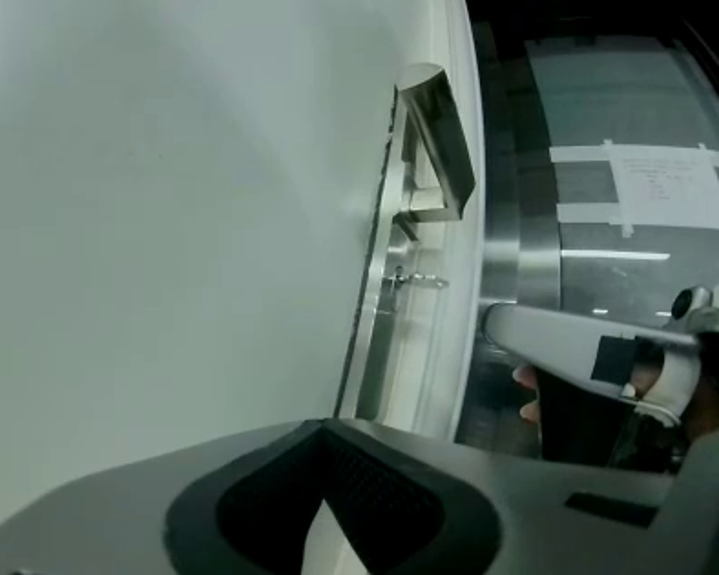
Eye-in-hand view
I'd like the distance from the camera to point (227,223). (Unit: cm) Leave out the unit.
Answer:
10.0
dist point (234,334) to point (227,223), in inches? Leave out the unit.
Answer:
1.8
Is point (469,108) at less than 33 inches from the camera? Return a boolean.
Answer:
true
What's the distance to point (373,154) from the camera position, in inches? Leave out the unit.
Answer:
8.1
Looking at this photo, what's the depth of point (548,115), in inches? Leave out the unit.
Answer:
24.8
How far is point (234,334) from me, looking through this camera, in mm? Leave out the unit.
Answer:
107
